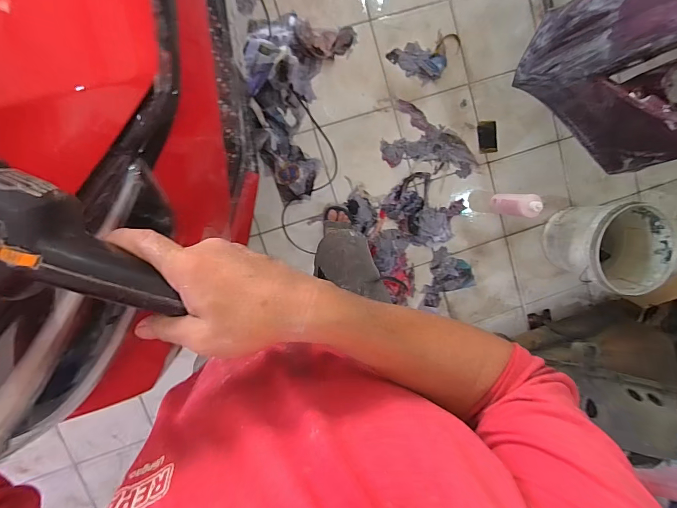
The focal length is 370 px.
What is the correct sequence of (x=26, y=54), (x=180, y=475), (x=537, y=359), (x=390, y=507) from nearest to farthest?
(x=390, y=507), (x=180, y=475), (x=537, y=359), (x=26, y=54)

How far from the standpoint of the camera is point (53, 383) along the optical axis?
0.511 meters

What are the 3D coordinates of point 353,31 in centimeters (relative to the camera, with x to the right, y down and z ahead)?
(5.3, -76.3, 124.7)

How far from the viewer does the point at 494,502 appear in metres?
0.210

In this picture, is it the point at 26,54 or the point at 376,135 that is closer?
the point at 26,54

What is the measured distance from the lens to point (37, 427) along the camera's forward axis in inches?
20.21

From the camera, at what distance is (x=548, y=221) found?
1416mm

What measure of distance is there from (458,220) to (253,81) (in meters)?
0.847

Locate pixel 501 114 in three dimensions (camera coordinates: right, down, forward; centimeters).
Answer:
(59.7, -51.3, 131.5)

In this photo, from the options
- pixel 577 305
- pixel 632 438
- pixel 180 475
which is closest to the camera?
pixel 180 475

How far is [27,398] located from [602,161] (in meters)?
1.270

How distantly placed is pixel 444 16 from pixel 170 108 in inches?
45.78

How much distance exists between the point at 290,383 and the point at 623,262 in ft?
4.872

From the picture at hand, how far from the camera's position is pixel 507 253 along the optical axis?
4.706 ft

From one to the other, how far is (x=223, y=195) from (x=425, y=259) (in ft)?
2.845

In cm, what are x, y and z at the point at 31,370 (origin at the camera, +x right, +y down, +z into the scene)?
(-35.6, 13.5, 46.2)

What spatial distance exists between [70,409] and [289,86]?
104.9 centimetres

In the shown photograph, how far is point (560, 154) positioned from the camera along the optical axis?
4.456ft

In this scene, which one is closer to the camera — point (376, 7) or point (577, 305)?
point (376, 7)

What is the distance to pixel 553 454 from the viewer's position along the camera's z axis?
25.1 cm

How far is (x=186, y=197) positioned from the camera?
704 millimetres

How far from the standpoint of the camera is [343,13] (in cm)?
124.1

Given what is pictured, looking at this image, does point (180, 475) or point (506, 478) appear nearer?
point (506, 478)
